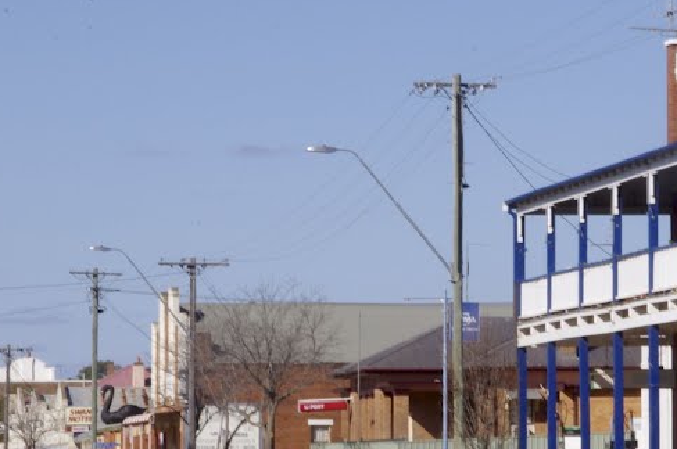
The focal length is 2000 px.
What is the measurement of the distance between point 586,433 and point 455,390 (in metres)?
5.39

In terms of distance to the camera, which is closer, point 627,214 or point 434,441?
point 627,214

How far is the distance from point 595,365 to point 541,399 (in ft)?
24.5

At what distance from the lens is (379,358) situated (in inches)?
2907

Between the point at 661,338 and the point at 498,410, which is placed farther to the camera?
the point at 498,410

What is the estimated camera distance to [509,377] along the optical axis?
72.1 m

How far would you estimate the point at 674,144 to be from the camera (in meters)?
38.1

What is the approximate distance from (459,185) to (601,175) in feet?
27.4

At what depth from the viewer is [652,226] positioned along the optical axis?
3978cm

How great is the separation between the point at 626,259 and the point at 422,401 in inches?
1319

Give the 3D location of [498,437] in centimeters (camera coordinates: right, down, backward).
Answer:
(469, 624, -5827)

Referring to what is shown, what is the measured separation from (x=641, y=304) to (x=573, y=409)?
32.0 m

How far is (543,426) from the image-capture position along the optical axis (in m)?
70.5

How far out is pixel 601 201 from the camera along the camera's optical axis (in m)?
45.0

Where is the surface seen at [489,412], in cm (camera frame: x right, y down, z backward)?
(406, 508, -5378)

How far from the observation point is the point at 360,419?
2961 inches

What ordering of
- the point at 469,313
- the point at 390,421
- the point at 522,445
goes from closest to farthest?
the point at 522,445, the point at 469,313, the point at 390,421

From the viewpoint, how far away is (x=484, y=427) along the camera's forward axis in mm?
51138

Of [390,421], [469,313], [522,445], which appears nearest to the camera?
[522,445]

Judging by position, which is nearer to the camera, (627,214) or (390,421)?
(627,214)

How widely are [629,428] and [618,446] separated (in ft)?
59.1

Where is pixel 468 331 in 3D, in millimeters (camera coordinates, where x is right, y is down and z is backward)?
(3848, 3192, -59147)

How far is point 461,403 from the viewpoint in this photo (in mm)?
48066
